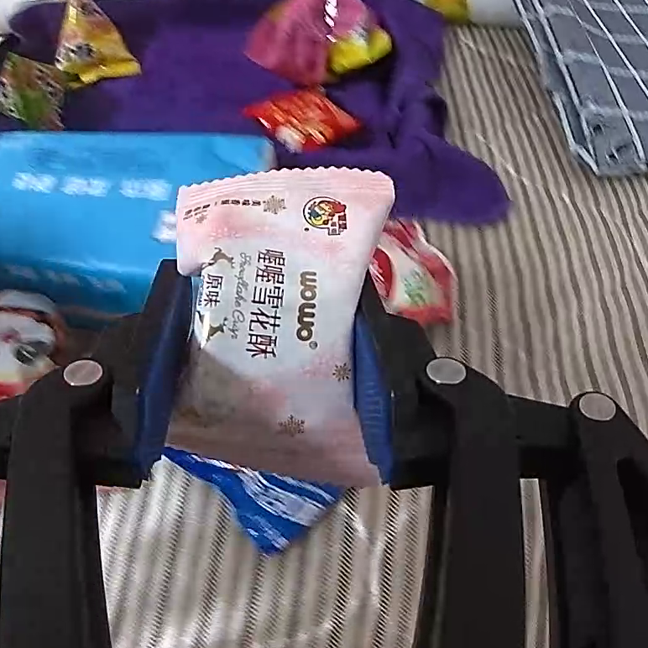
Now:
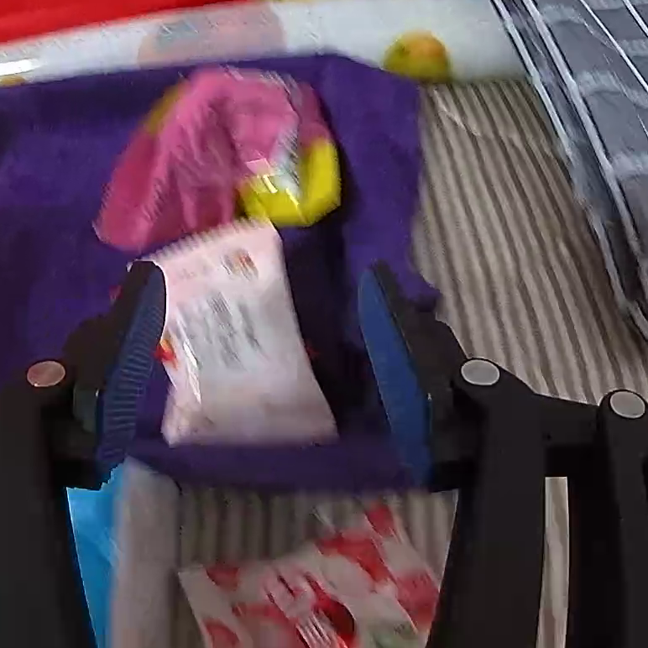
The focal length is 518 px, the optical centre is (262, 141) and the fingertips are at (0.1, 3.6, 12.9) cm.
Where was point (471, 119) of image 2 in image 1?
[481, 45]
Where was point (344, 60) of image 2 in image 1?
out of view
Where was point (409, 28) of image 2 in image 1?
out of view
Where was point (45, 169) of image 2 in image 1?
[184, 48]
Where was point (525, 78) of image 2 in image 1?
[521, 25]
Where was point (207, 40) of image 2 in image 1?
out of view
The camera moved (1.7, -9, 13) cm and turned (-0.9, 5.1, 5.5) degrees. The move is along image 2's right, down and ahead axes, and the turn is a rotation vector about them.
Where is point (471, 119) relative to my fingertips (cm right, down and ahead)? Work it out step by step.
Match in image 1: (481, 45)
Lens distortion: too large to triangulate
Depth by eye ≈ 28.2 cm
Right of the camera ≈ 12.1 cm
Down from the camera ≈ -1.3 cm
Offset = (right, down, depth) − fingertips = (12.1, -1.3, 28.2) − (0.1, 3.6, 12.9) = (12.0, -4.9, 15.3) cm
Is that point where the fingertips would close? no
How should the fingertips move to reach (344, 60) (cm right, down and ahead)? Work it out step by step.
Match in image 1: out of view, so can't triangulate
Depth by eye ≈ 27.1 cm
Right of the camera = (x − centre x) × depth ÷ focal length = (344 − 262) × 27.1 ÷ 518 = 4.3 cm
Down from the camera = (y − centre y) × depth ÷ focal length = (60 − 141) × 27.1 ÷ 518 = -4.2 cm
Offset = (right, down, depth) − fingertips = (4.3, -4.2, 27.1) − (0.1, 3.6, 12.9) = (4.2, -7.8, 14.2) cm
Is that point where the fingertips would close? no
